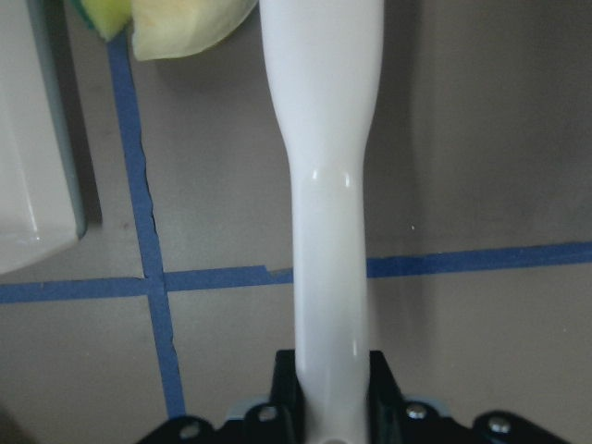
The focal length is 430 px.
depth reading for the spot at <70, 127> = 19.0 cm
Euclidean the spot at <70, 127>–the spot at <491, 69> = 18.3 cm
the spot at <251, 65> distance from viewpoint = 18.0 cm
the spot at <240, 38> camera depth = 17.8 cm
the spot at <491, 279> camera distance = 19.6 cm
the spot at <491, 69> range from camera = 17.6 cm
